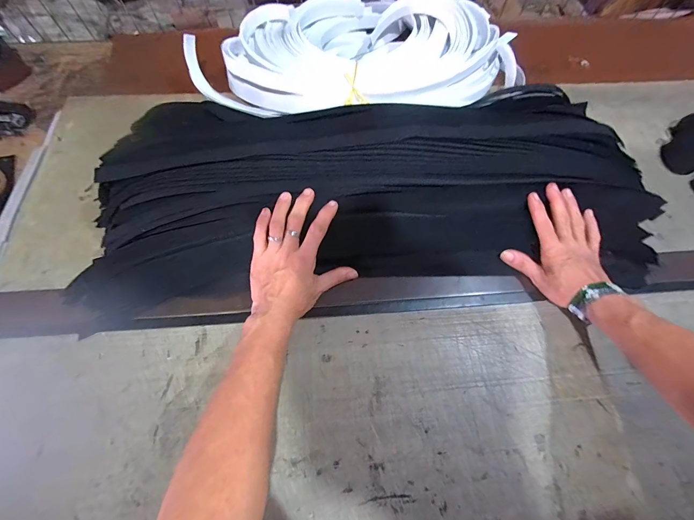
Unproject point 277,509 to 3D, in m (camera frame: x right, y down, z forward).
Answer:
(-0.076, 0.272, 0.328)

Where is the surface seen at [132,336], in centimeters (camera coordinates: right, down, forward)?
(-28.1, 10.1, 39.7)

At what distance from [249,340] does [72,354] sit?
0.25 metres

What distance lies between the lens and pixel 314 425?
1.201 ft

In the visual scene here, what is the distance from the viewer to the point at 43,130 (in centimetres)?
55.2

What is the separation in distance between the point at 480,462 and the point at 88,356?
0.50 meters

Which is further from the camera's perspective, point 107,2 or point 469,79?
point 107,2

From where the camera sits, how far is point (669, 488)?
0.35m

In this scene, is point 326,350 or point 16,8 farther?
point 16,8

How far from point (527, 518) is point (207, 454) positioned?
0.35 m

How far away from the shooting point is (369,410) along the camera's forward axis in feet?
1.23

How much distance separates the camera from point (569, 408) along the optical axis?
0.38 m

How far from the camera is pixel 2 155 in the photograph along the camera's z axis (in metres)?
0.53

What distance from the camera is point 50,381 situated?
0.37 metres

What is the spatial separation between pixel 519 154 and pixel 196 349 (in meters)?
0.52

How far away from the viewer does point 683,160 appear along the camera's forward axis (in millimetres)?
559

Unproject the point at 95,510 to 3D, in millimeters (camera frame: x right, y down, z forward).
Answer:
(-269, 269, 323)

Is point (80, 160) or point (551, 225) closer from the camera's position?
point (551, 225)

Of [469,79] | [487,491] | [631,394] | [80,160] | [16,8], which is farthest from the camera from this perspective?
[16,8]

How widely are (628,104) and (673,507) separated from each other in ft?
2.14

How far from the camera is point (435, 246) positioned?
17.37 inches

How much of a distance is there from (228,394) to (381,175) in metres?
0.33

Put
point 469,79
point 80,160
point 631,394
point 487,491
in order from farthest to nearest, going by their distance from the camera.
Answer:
point 469,79, point 80,160, point 631,394, point 487,491
